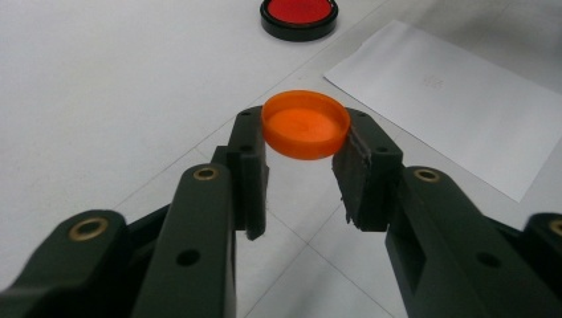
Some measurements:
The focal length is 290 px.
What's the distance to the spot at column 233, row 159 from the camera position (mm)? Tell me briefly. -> 81mm or so.
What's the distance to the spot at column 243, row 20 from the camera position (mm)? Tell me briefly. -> 264mm or so.
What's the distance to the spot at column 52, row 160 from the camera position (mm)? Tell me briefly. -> 177mm or so.
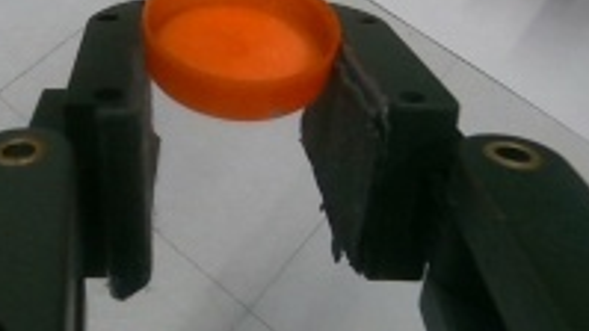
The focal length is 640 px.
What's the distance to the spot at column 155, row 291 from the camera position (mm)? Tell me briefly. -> 151mm or so.
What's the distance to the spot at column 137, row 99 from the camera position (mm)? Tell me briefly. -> 77mm or so.
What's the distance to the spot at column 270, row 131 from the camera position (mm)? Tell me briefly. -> 178mm or so.
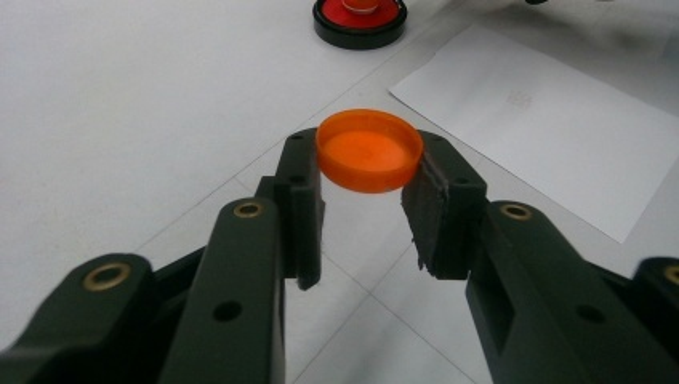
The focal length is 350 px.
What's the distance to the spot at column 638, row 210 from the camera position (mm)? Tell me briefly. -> 173mm or so.
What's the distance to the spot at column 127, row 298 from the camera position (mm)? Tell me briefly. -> 55mm or so.
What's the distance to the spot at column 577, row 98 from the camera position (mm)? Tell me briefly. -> 218mm or so.
